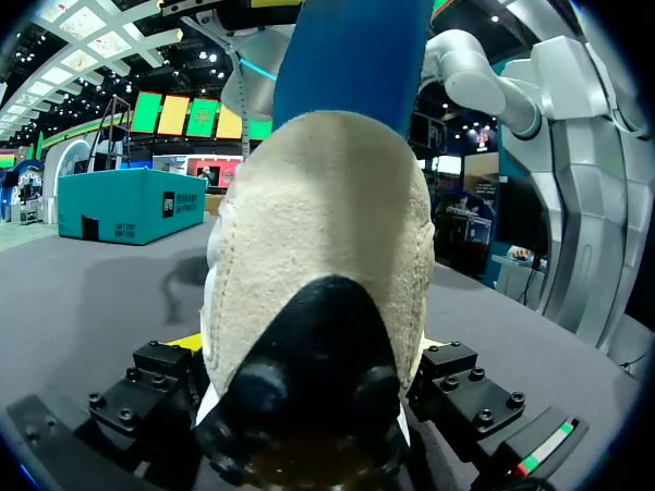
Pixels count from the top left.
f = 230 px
Input: From where this photo was taken, how far away is the spot at (x=154, y=139)?
A) 2.2m
B) 6.4m
C) 3.8m
D) 10.9m
Output: C) 3.8m
Input: how far between the spot at (x=486, y=305) and the spot at (x=154, y=139)
A) 12.0m
B) 6.1m
Output: B) 6.1m
Input: Determine the distance from the spot at (x=476, y=132) to the spot at (x=273, y=209).
A) 10.2m
B) 5.3m
C) 2.7m
D) 1.4m
Output: B) 5.3m
Input: What distance is there between the spot at (x=468, y=194) and the spot at (x=191, y=72)?
A) 1.5m
B) 3.1m
C) 6.4m
Output: C) 6.4m
Input: How far back from the lens is the spot at (x=468, y=194)?
A) 1.5m
B) 2.4m
C) 3.8m
Output: C) 3.8m
